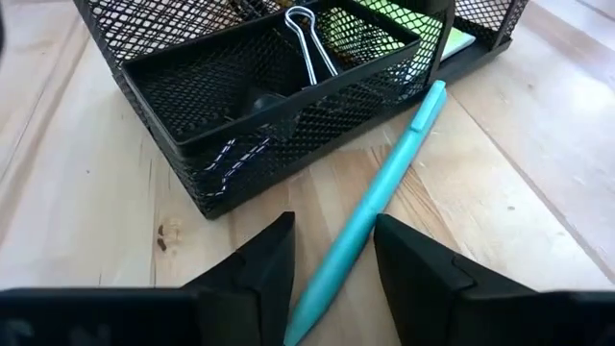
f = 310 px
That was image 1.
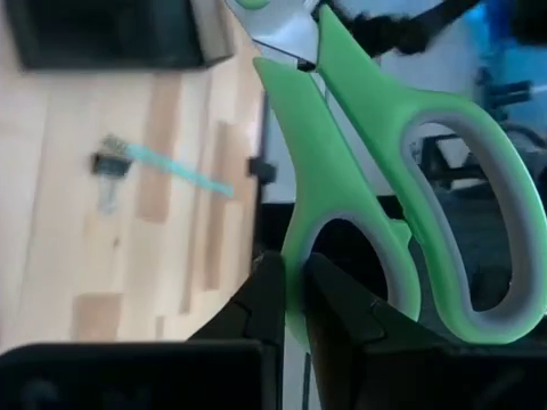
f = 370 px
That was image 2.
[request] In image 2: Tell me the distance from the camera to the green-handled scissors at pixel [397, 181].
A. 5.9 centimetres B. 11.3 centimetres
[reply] B.
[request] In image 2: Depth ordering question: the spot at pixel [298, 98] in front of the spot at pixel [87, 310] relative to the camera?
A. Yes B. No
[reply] A.
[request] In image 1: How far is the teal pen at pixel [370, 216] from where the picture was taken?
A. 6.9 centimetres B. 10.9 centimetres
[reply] B.
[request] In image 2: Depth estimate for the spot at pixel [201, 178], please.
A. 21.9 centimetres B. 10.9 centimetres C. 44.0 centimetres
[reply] C.
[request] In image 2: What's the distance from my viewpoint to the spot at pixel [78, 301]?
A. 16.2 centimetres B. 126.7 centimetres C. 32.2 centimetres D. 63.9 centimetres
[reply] C.
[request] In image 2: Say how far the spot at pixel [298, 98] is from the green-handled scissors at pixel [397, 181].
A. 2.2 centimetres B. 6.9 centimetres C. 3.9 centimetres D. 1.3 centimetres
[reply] C.
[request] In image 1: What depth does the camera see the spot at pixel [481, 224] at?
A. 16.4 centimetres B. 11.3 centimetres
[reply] B.
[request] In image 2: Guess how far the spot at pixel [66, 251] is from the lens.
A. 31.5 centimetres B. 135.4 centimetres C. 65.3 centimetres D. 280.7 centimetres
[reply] A.
